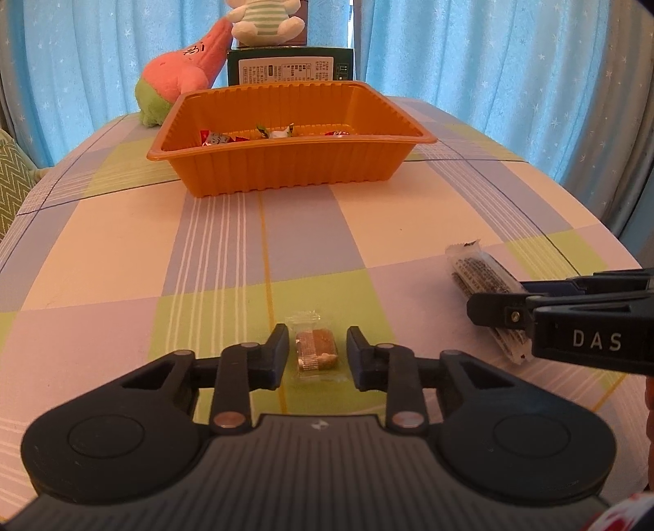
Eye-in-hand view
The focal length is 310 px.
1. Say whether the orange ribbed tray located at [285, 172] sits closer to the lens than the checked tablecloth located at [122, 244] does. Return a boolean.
false
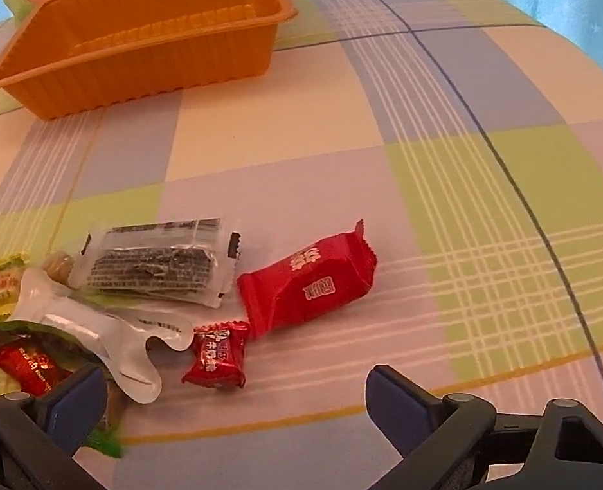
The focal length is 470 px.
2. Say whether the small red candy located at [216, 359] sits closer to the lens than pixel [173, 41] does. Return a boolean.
true
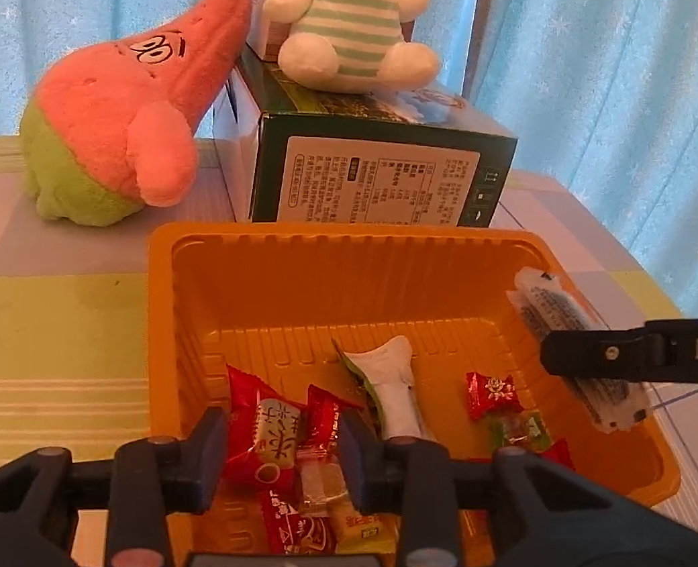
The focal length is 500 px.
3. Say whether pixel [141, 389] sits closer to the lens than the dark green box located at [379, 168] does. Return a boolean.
true
